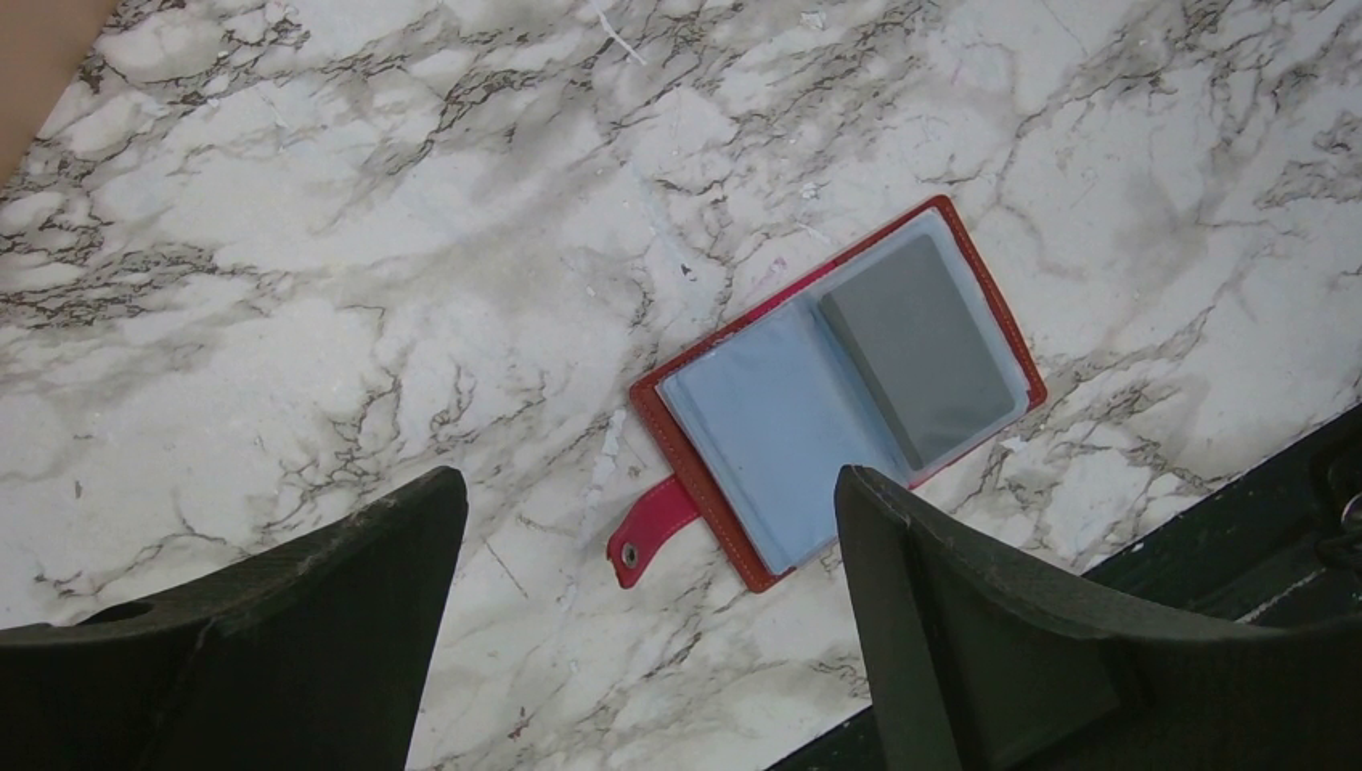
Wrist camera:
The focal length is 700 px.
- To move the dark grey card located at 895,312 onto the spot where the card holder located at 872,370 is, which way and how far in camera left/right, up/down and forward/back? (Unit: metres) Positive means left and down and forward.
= 0.009, 0.024, 0.001
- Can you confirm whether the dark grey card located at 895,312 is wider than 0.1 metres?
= Nope
